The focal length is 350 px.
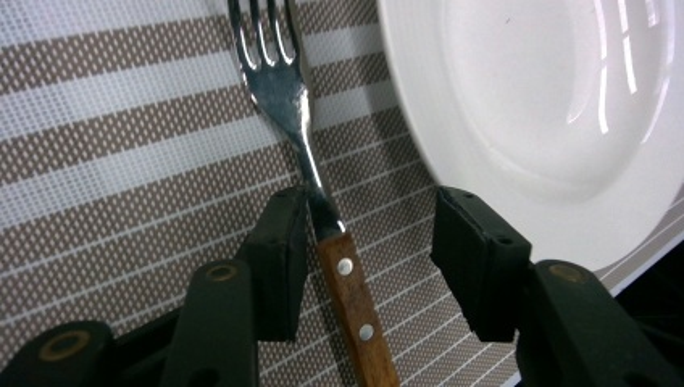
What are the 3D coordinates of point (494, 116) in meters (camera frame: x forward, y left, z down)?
(0.158, -0.070, -0.035)

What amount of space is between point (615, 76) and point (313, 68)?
0.551 feet

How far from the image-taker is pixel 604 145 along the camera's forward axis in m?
0.178

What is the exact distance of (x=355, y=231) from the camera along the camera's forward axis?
139 millimetres

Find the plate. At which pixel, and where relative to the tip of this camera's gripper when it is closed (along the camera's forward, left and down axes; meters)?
(547,113), offset (0.061, -0.094, -0.048)

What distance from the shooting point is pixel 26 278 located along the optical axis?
3.77 inches

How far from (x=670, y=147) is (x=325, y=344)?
0.654ft

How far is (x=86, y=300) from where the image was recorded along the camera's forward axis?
0.334ft

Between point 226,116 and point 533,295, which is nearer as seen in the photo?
point 533,295

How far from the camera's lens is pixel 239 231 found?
11.9 centimetres

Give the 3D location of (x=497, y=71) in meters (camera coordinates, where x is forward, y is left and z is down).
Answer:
(0.159, -0.072, -0.056)

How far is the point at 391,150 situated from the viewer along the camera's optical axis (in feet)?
0.473

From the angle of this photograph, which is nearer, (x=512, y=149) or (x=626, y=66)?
(x=512, y=149)

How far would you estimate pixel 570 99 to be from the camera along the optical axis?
180 mm

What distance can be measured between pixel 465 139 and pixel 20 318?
146 millimetres

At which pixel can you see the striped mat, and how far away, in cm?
[121, 162], 10.3 cm

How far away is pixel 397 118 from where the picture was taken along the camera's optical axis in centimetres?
14.5

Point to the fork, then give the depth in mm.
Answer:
(312, 173), 127 mm

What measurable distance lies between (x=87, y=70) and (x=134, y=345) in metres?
0.080

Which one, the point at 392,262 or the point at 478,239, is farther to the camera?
the point at 392,262
